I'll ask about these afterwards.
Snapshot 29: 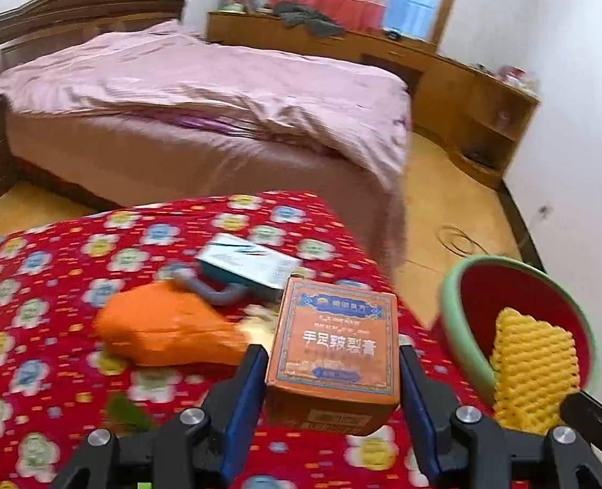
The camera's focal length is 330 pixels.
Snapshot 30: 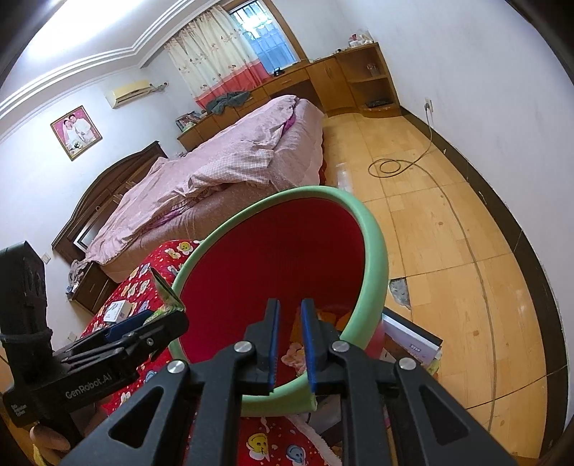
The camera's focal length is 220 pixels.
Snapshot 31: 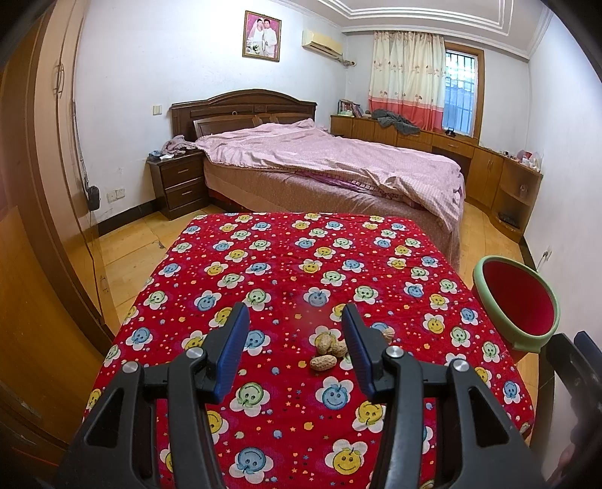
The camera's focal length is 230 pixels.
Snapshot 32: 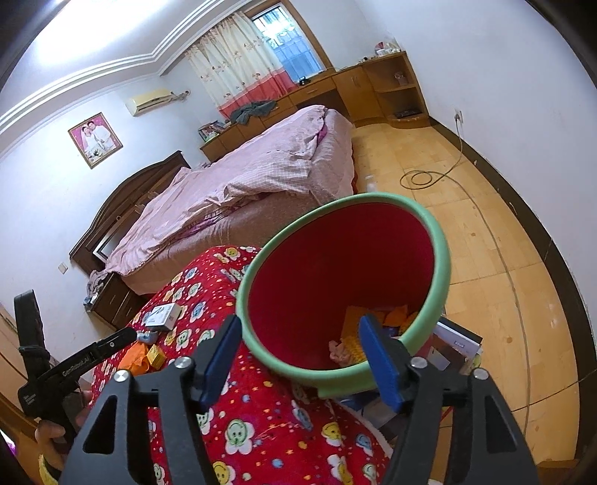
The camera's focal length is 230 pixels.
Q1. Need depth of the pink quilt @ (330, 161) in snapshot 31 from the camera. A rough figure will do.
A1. Approximately 121 cm.

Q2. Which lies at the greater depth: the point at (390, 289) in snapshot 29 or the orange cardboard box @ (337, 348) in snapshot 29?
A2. The point at (390, 289) in snapshot 29 is farther.

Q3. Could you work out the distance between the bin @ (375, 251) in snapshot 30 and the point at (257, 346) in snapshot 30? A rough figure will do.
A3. My estimate is 11 cm.

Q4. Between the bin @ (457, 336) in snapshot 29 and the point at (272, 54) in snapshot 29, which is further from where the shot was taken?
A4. The point at (272, 54) in snapshot 29, by depth.

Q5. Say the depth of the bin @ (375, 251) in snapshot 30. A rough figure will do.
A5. I'd say 15 cm.

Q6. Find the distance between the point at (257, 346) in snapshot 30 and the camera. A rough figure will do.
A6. About 8 cm from the camera.

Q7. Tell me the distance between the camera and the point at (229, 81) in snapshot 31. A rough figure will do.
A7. Maybe 189 cm.

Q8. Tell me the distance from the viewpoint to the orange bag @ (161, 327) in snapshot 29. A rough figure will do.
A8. It's roughly 23 cm from the lens.

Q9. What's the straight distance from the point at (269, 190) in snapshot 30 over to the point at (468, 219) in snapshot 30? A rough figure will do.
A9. Estimated: 85 cm.

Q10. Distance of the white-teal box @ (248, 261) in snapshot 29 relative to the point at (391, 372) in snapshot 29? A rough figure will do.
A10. My estimate is 23 cm.

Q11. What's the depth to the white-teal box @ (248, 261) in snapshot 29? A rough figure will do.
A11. Close to 32 cm.

